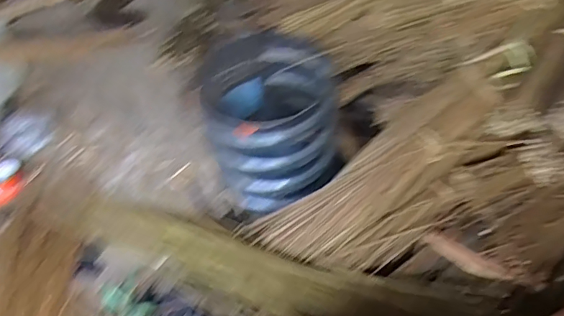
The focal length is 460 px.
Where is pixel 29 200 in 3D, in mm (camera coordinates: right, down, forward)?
(-598, 99, 1097)

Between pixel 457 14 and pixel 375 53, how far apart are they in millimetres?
155

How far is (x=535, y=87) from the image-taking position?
740 mm

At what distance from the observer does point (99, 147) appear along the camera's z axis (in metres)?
1.10

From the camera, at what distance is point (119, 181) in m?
1.04

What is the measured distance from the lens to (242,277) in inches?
31.10

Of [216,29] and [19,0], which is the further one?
[19,0]

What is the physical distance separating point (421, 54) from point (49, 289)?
827mm

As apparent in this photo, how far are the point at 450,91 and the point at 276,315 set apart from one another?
1.587 ft

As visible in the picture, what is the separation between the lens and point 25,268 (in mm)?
921

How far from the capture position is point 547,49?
726mm

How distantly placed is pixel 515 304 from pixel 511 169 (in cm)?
20.1

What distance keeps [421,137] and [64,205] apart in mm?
771

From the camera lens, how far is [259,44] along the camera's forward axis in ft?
3.02

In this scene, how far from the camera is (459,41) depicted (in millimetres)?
811

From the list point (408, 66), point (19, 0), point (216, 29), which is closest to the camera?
point (408, 66)

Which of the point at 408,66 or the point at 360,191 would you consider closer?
the point at 360,191

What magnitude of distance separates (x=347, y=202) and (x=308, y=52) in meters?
0.31

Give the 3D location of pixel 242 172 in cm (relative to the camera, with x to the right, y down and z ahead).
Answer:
(-7.2, 2.7, 85.4)

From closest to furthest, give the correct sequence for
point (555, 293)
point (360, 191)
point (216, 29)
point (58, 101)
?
point (555, 293) < point (360, 191) < point (216, 29) < point (58, 101)

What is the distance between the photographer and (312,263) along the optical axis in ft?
2.50

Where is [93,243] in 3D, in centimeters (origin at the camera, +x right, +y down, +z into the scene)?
(-39.3, 17.8, 96.7)
